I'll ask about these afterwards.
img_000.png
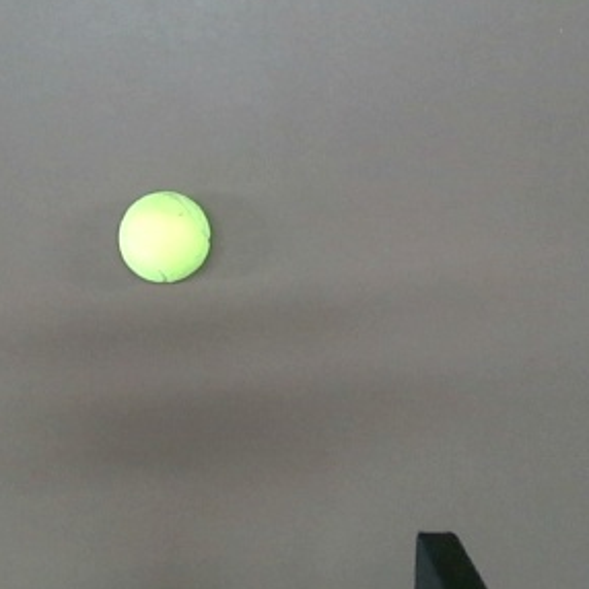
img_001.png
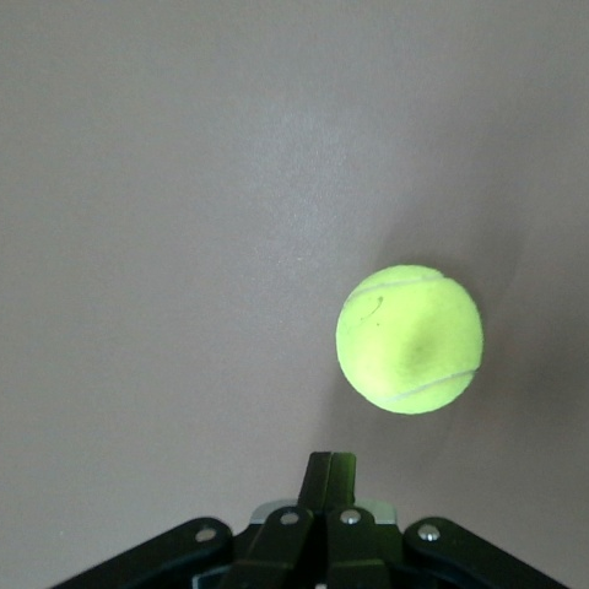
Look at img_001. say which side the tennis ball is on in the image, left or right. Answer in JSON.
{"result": "right"}

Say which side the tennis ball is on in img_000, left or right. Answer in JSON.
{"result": "left"}

